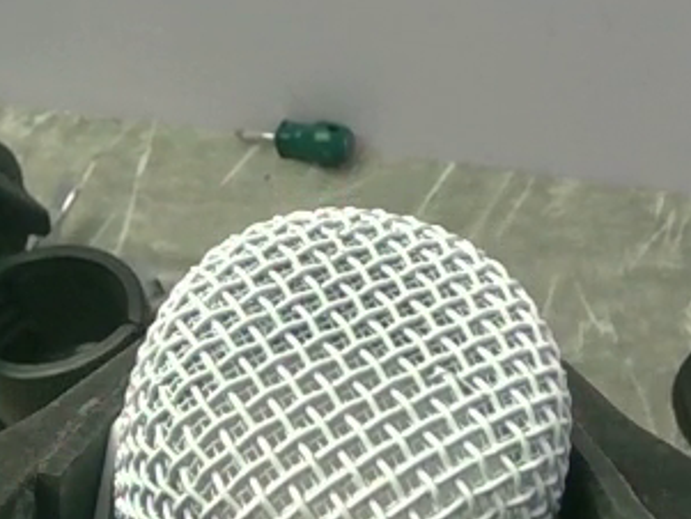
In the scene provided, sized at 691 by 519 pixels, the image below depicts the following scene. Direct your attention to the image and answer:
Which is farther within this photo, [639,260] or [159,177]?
[159,177]

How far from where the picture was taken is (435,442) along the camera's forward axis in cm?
9.2

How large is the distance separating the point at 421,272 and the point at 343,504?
0.99 inches

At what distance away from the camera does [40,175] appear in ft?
2.521

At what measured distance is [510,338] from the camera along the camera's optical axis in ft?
0.330

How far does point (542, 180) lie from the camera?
761mm

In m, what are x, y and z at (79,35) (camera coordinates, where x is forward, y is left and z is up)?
(0.762, 0.203, 0.171)

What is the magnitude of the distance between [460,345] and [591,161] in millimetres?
683

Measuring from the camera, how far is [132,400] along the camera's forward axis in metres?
0.101

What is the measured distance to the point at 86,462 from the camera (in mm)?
103

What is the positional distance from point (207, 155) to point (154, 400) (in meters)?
0.695

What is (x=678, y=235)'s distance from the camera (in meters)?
0.723

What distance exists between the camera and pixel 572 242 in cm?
71.9

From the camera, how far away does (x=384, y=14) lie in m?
0.693

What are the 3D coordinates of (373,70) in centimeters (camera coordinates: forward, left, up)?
(73.1, -2.0, 14.0)

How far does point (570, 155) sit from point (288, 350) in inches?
26.97

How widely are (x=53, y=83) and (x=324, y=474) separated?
2.516 ft

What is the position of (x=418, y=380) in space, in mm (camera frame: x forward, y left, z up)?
(94, -7, -11)
